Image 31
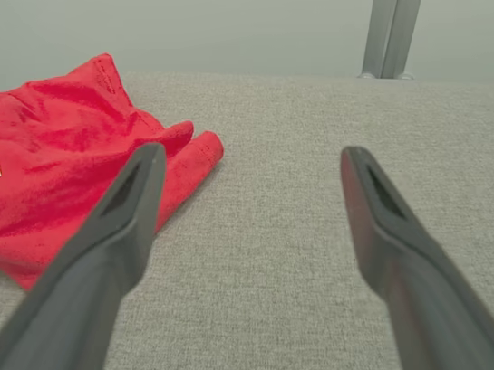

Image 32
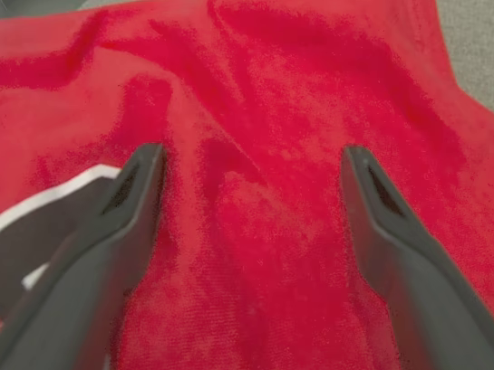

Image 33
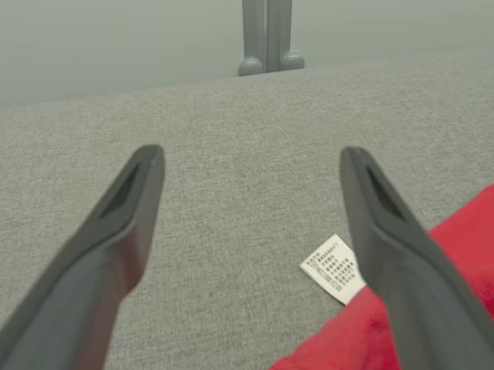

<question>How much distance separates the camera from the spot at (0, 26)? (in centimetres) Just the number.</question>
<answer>56.6</answer>
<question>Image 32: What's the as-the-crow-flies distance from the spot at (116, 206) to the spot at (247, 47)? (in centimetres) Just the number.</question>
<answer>7.8</answer>
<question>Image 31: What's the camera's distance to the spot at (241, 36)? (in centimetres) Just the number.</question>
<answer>73.9</answer>
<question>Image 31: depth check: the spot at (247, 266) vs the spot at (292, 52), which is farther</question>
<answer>spot at (292, 52)</answer>
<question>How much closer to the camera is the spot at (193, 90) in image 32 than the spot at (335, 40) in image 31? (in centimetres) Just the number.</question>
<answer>60.5</answer>
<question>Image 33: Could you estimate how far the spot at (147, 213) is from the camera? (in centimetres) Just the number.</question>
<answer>9.0</answer>
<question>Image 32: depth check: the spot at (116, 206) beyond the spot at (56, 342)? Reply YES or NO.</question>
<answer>YES</answer>
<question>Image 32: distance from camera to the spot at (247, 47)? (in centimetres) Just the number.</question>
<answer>14.3</answer>
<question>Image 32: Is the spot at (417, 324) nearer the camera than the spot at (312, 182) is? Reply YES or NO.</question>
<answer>YES</answer>
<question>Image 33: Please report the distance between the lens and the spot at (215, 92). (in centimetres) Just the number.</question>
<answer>36.0</answer>
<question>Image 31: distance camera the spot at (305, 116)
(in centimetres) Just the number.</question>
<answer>39.1</answer>
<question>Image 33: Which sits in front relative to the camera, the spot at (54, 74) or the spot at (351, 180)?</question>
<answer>spot at (351, 180)</answer>
